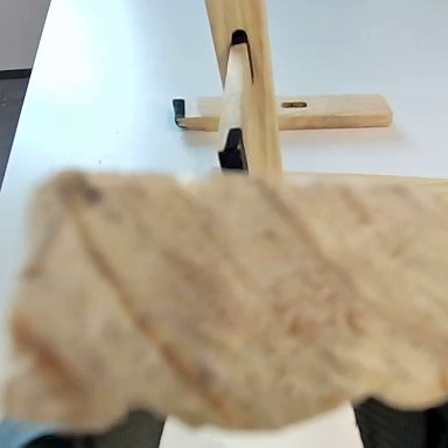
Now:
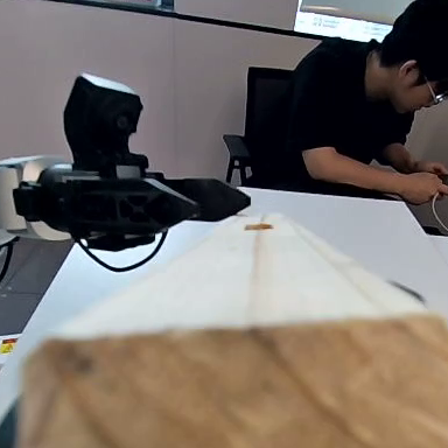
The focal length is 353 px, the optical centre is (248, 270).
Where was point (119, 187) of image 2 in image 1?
out of view
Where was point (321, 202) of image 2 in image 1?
out of view
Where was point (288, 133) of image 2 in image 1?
out of view
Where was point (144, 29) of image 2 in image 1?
out of view
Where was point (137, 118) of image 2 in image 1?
out of view
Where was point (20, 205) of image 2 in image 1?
out of view
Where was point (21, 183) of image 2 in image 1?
out of view
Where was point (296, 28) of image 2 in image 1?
out of view
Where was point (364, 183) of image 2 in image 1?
out of view
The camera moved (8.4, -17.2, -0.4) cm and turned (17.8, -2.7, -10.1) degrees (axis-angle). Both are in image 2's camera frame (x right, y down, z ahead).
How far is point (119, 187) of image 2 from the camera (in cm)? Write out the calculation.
In image 1: out of view, so can't triangulate
Estimated depth ≈ 22.4 cm
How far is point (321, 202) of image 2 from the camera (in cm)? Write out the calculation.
In image 1: out of view, so can't triangulate
Estimated depth ≈ 83.2 cm
